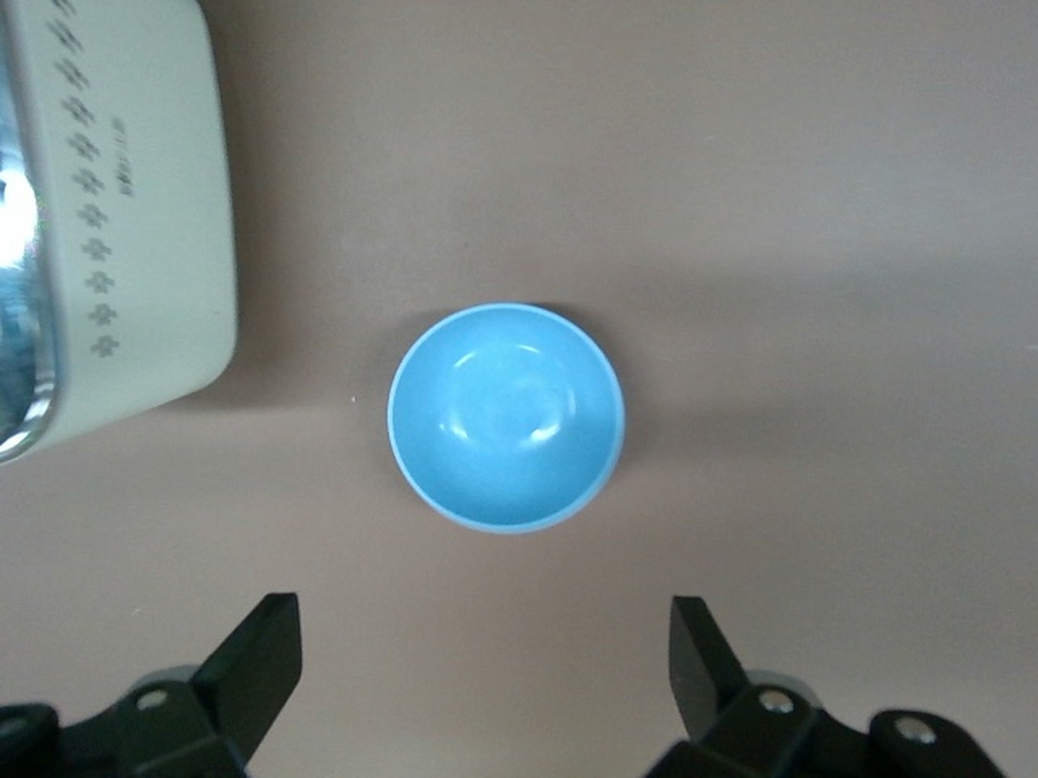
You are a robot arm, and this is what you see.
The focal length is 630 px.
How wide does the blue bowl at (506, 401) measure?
13.7 centimeters

